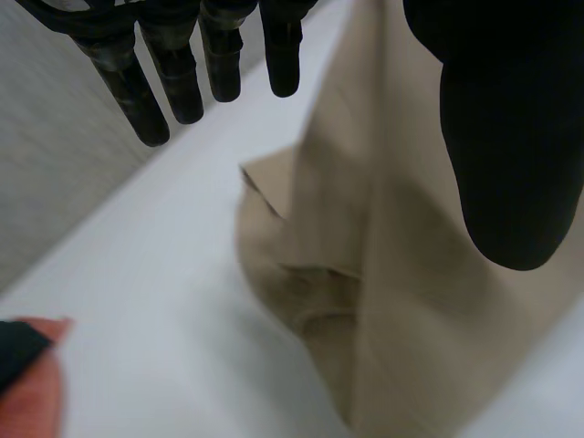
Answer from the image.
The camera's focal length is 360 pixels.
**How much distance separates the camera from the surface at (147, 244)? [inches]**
16.2 in

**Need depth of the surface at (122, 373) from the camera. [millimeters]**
269 mm

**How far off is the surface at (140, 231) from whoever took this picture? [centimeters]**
44.7 cm

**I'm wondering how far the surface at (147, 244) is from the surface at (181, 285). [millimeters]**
121 mm

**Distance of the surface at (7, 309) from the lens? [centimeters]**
49.5 cm

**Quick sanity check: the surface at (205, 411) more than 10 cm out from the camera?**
Yes

